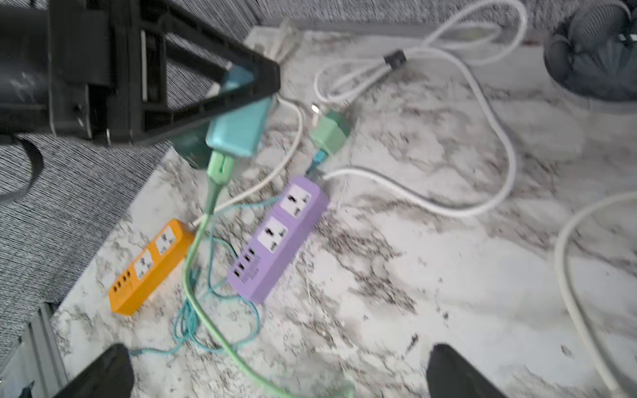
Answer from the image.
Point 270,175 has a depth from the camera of 0.495 m.
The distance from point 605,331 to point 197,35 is 0.351 m.
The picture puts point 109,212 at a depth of 0.671 m.
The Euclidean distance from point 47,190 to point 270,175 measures 0.446 m.
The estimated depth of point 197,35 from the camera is 0.143 m.
